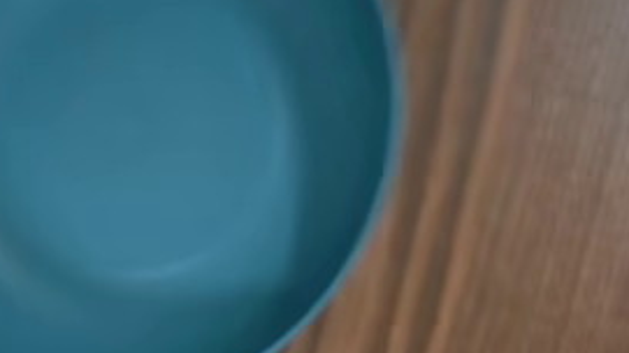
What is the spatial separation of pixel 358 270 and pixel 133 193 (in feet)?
0.292

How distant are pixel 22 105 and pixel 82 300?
82 mm

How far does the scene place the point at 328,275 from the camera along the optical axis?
246mm

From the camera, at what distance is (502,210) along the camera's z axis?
0.270 meters

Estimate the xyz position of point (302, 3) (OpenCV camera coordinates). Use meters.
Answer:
(-0.005, -0.063, 0.273)

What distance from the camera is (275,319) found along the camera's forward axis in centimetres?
25.5

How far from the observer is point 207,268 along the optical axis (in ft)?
0.909

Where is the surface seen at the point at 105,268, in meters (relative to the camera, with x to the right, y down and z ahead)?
(-0.080, 0.035, 0.281)

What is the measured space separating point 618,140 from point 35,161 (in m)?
0.214

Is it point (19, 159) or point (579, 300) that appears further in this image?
point (19, 159)

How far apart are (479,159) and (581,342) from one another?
0.069 meters

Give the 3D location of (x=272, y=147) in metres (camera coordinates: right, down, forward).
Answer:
(-0.016, -0.011, 0.278)

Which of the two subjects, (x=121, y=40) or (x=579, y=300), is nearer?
(x=579, y=300)

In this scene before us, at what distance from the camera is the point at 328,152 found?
269 millimetres

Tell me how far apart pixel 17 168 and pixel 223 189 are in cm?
8.5

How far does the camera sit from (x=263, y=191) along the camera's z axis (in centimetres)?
27.7

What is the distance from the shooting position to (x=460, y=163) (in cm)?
27.3

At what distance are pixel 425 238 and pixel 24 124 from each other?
0.161 m

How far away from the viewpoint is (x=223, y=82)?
0.927 ft

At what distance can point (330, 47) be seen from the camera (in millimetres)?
268
